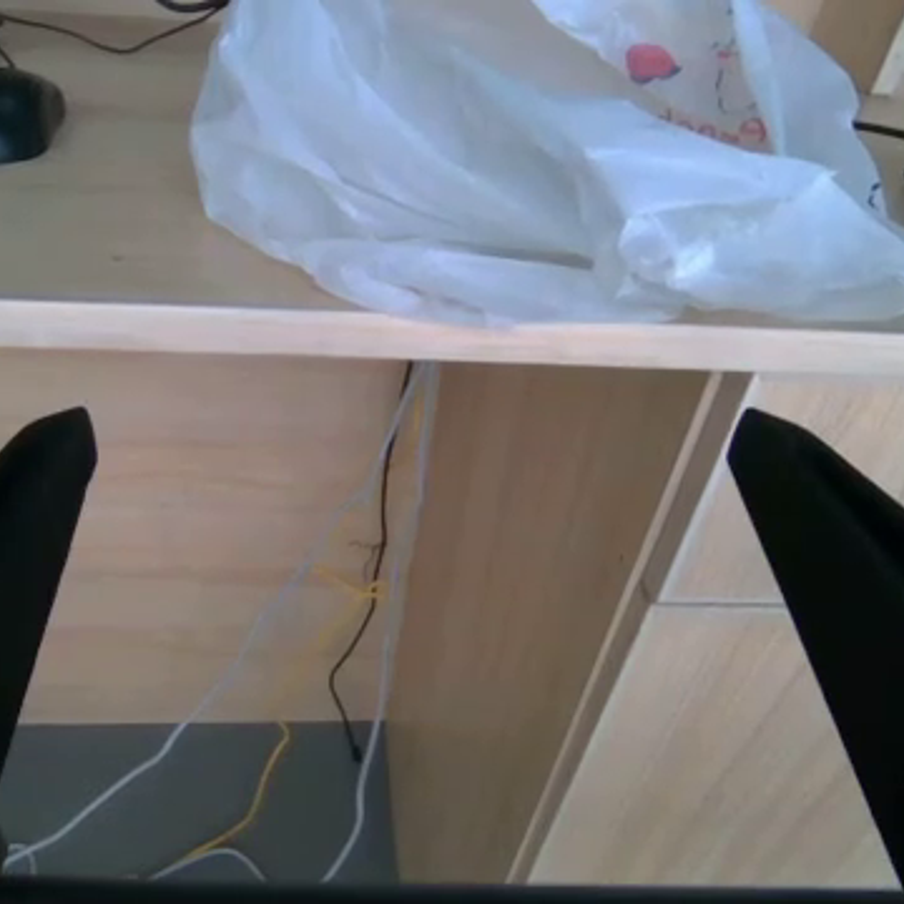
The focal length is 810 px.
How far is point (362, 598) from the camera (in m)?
1.048
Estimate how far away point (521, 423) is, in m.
0.603
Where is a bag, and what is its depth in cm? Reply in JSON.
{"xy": [533, 139], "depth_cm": 23.0}
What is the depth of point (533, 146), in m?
0.235
